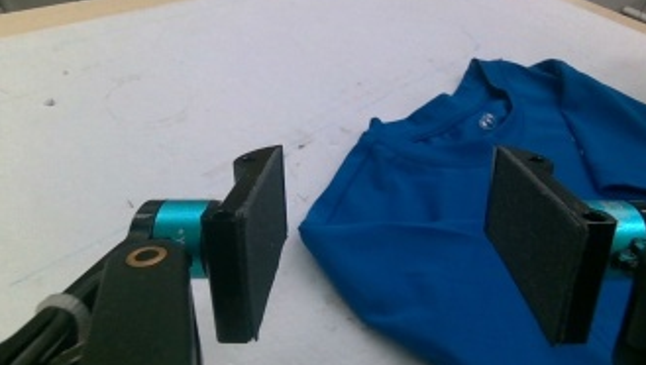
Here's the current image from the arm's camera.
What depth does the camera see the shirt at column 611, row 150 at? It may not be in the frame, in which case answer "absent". approximately 27.1 centimetres
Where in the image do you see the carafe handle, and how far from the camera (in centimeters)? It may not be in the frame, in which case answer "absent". absent
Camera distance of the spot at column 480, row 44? approximately 37.4 centimetres
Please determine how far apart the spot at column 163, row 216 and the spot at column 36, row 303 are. approximately 12.7 centimetres
